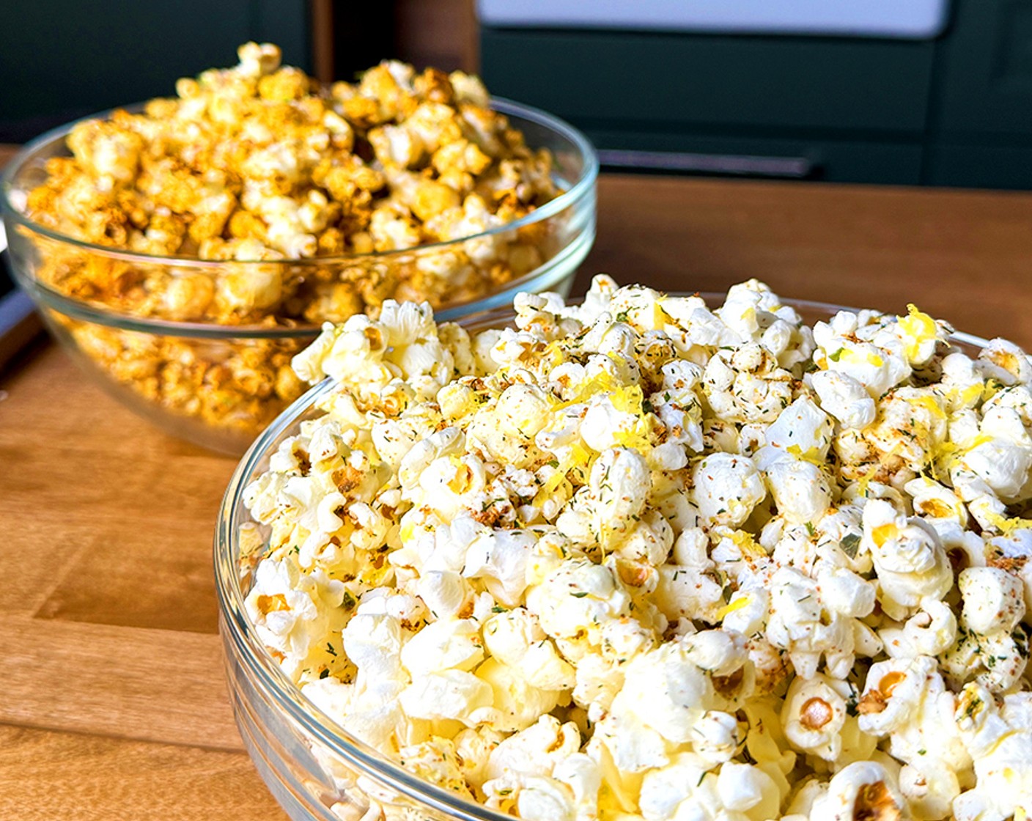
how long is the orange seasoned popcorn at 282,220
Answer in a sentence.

End to end, the orange seasoned popcorn at 282,220 spans about 8.7 in.

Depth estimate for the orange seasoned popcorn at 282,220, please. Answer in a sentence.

The estimated depth of the orange seasoned popcorn at 282,220 from the camera is 27.3 in.

